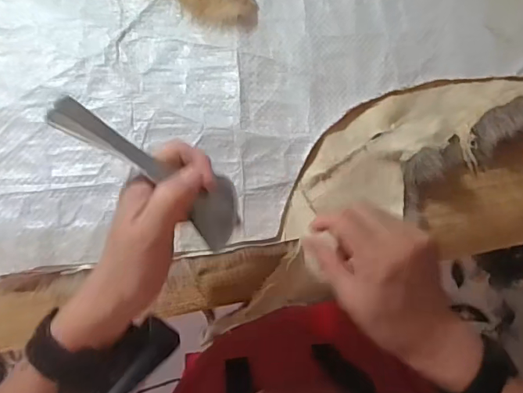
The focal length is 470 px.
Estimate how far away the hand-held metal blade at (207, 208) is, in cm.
32.1
